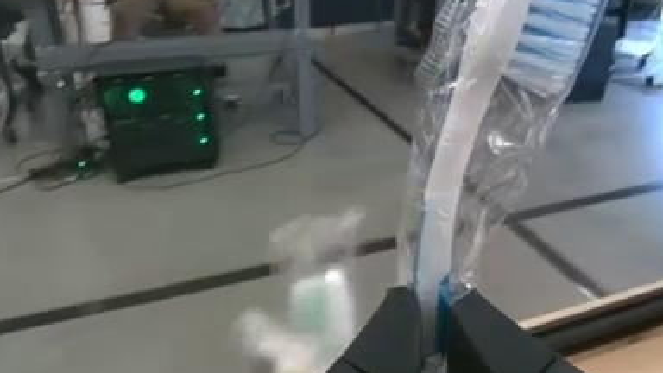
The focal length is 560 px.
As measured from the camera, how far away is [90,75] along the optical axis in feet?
8.562

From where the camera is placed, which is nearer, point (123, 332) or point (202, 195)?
point (123, 332)

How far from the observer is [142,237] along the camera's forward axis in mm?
2277

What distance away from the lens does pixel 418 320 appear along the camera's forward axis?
8.7 cm

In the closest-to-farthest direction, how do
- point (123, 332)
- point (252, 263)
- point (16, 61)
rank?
point (123, 332), point (252, 263), point (16, 61)

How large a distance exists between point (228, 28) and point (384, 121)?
3.374ft

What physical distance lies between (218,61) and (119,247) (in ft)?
3.587

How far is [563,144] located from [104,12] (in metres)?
2.468

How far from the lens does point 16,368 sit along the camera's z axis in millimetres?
1644

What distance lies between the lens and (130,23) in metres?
2.898

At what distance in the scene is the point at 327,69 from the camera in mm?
4414

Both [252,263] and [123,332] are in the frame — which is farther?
[252,263]

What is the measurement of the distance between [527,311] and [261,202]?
1.246 metres

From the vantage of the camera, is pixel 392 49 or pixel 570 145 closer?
pixel 570 145

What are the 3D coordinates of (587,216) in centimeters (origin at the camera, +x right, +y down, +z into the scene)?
(110.5, 12.9, 230.8)

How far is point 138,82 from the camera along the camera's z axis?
2.634m

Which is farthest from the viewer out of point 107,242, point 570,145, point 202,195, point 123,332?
point 570,145

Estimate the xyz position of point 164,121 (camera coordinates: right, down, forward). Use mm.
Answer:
(-774, -301, 2725)

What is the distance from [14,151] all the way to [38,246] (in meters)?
1.077

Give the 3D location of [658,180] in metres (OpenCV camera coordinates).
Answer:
(1.611, -0.032, 2.608)

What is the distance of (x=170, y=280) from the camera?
2.000 m

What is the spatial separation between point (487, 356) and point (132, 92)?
276.0 centimetres

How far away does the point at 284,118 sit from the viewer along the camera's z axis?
3.462 meters
